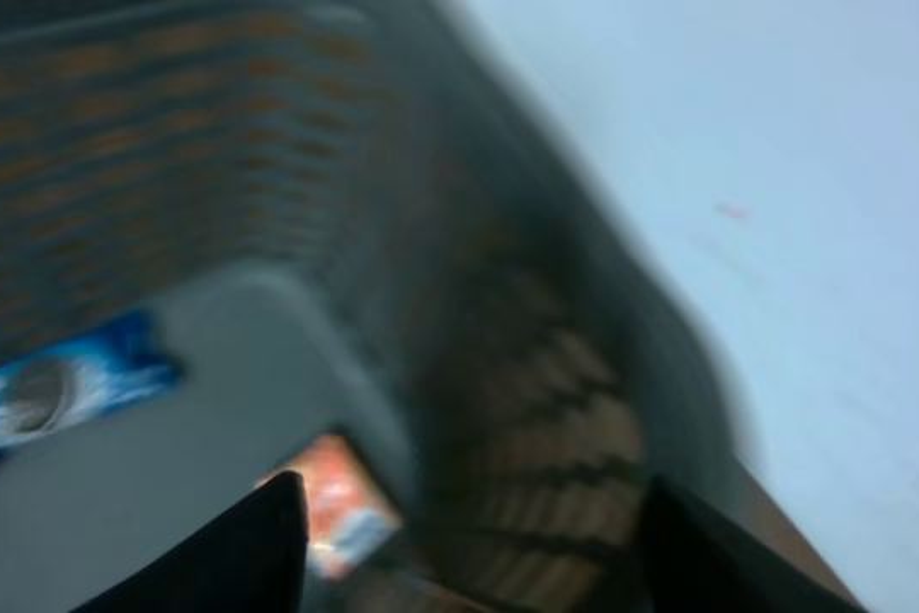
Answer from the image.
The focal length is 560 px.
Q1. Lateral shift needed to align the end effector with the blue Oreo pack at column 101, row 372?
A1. Looks like 222 millimetres to the left.

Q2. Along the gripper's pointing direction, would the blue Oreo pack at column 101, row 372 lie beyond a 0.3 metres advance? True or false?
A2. false

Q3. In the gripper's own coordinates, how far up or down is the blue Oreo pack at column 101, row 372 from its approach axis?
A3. Shift 107 millimetres down.

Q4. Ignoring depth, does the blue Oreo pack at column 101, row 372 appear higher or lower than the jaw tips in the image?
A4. In the image, the blue Oreo pack at column 101, row 372 appears higher than the jaw tips.

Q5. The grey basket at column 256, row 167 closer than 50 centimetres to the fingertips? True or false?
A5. true

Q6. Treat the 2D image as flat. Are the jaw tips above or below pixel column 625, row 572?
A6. The jaw tips appear above pixel column 625, row 572 in the 2D image.

